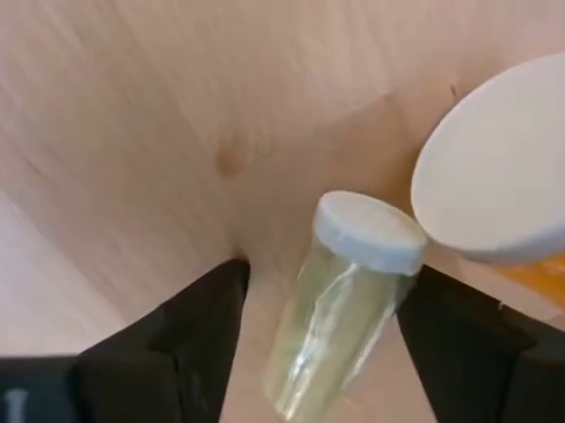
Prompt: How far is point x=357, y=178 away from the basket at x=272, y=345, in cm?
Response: No basket in this image

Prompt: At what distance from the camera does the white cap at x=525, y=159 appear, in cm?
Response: Approximately 6.7 centimetres

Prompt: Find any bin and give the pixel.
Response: No bin visible

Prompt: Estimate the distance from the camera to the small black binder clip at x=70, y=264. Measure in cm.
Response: Can't see any small black binder clip

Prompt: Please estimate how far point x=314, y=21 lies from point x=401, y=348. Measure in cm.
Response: Approximately 9.7 centimetres

